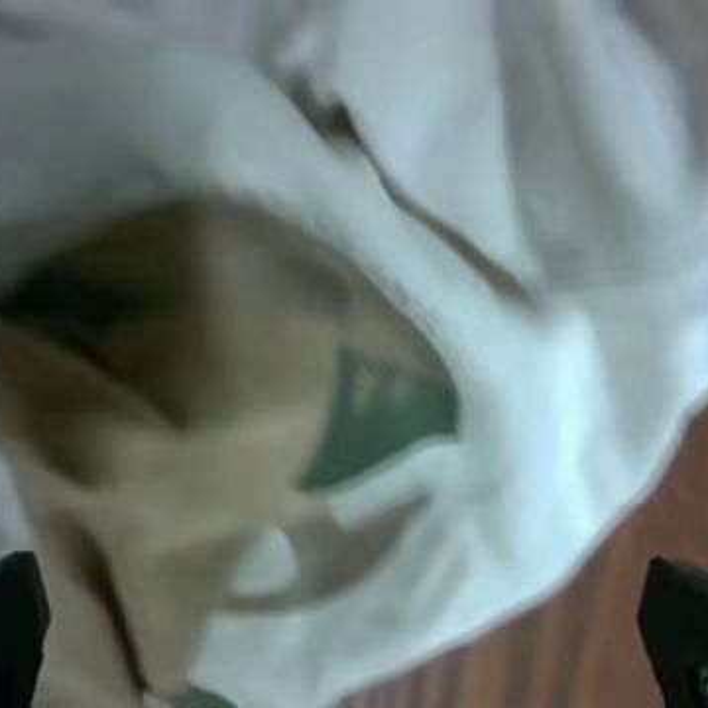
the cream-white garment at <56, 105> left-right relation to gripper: Left.
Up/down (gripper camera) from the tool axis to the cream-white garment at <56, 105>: Up.
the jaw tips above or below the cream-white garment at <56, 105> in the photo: Below.
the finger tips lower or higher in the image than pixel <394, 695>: Higher.
